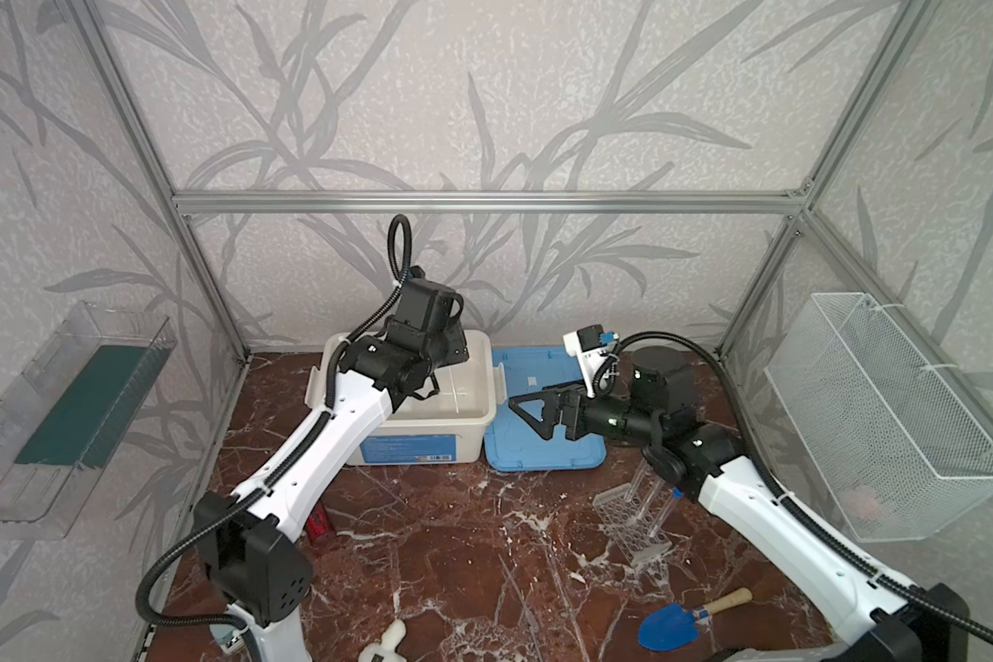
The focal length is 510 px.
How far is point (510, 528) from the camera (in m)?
0.95
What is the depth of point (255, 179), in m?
0.95
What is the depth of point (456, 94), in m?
0.84
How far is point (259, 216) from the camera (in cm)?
100.4
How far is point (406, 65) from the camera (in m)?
0.81
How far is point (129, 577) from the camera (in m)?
0.87
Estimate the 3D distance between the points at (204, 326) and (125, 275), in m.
0.27
